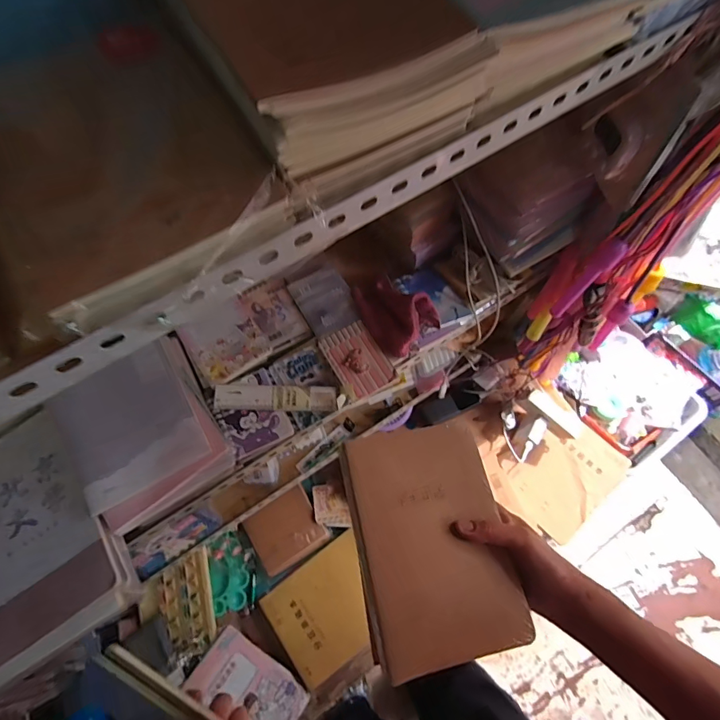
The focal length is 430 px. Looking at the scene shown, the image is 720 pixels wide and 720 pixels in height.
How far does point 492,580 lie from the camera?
404 millimetres

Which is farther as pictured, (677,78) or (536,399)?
(536,399)

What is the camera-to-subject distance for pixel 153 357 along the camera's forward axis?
1.863 ft

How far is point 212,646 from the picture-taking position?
2.769ft

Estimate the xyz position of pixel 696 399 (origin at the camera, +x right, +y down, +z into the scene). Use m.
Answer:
(0.901, 0.107, 1.162)

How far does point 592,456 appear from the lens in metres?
1.012

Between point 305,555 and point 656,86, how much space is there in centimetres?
91.7

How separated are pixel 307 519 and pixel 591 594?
640 millimetres

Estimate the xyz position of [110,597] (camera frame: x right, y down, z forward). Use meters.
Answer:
(-0.261, 0.248, 0.455)

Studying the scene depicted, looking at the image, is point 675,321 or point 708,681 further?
point 675,321

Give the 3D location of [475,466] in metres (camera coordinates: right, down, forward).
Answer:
(0.121, 0.112, 0.456)

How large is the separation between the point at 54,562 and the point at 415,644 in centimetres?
39.2

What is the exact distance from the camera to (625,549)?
1.278 m

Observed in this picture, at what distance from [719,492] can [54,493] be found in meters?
1.717

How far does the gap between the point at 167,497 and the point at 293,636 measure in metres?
0.525

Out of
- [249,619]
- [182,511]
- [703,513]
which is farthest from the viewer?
[703,513]

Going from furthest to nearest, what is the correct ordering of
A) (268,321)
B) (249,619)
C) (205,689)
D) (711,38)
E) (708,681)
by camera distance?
(249,619) → (205,689) → (268,321) → (711,38) → (708,681)

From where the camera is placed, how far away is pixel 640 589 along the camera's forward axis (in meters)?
1.234

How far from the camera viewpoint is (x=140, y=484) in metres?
0.505

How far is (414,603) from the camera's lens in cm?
38.8

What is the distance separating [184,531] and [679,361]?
50.44 inches

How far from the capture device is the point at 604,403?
1130 mm

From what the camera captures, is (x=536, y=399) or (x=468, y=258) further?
(x=536, y=399)
